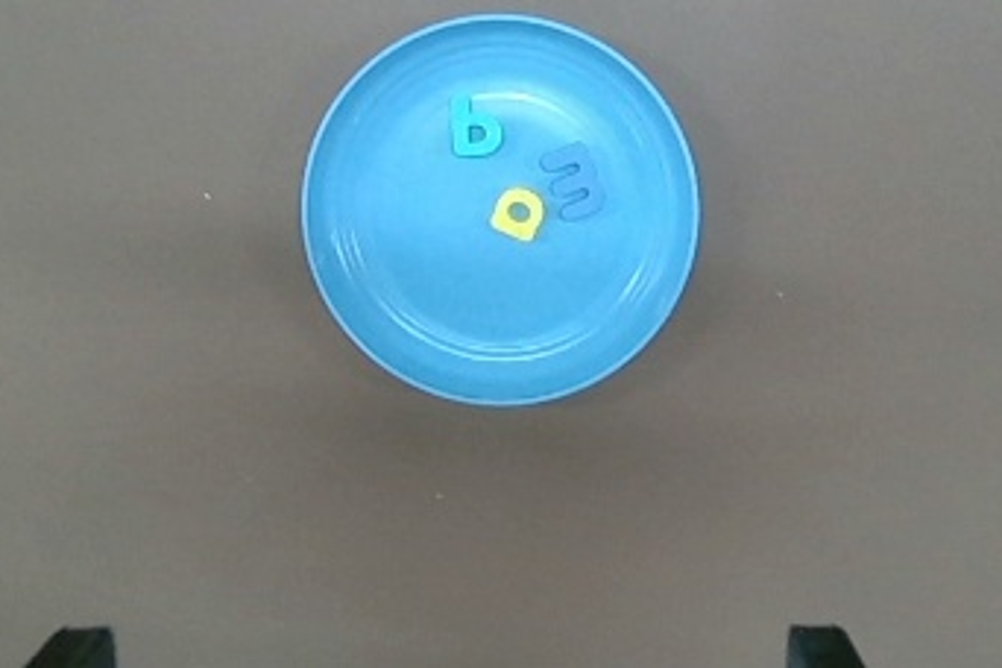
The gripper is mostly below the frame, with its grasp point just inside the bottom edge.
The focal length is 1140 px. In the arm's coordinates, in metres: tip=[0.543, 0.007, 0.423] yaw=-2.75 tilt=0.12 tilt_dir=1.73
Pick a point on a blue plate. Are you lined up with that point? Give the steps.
Blue plate: at (502, 194)
Going straight down, the gripper lands at: (530, 174)
Gap right in the image ~ -0.014 m
Gap up in the image ~ -0.010 m
Image right, in the arm's axes = (cos(yaw), sin(yaw)) = (cos(-2.75), sin(-2.75)) = (-0.924, -0.382)
Image up, in the arm's axes = (-sin(yaw), cos(yaw)) = (0.382, -0.924)
Move = gap right * image right + gap up * image up = -0.014 * (-0.924, -0.382) + (-0.010) * (0.382, -0.924) = (0.009, 0.015) m
Goal = tip + move = (0.543, 0.007) + (0.009, 0.015) = (0.552, 0.022) m
Length of the move = sqrt(0.009**2 + 0.015**2) = 0.017 m
Lined up (within 0.02 m)? 0.017 < 0.02, so yes
